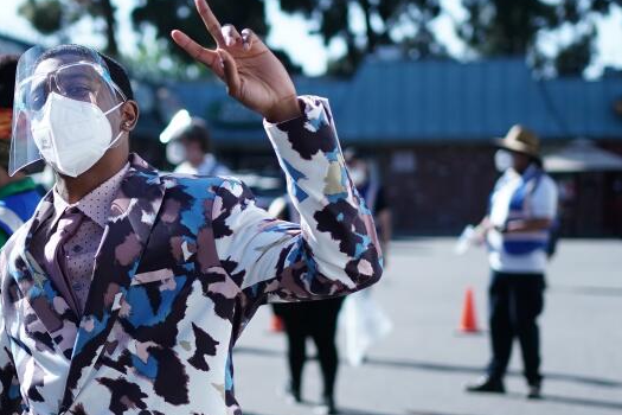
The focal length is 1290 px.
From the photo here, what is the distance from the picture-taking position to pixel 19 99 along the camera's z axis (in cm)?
257

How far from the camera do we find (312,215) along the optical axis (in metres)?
2.29

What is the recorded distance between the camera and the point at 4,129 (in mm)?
3605

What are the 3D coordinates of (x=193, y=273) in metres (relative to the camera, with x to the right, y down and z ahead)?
(-0.22, 0.12, 2.37)

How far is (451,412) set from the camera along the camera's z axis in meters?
9.37

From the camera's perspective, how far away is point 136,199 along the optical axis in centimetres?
241

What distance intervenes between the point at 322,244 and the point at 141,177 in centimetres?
41

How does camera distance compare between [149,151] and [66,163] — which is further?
[149,151]

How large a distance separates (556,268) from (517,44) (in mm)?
25736

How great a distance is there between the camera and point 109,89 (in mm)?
2538

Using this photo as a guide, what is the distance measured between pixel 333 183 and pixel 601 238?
129 feet

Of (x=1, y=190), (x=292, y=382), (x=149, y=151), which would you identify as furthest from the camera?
(x=149, y=151)

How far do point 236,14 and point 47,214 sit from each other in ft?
145

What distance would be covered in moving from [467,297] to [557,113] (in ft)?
99.0

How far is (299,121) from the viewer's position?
2311mm

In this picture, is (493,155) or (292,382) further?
(493,155)

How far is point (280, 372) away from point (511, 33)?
1547 inches

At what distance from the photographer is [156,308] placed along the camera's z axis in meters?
2.36

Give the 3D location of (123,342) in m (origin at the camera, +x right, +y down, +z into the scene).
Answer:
(-0.34, 0.25, 2.35)

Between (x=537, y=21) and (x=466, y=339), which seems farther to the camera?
(x=537, y=21)

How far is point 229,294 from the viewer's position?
2393 millimetres

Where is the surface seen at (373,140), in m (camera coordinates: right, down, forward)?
(2.14, -2.28, 44.43)

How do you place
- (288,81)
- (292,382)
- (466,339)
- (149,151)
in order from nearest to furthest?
(288,81)
(292,382)
(466,339)
(149,151)
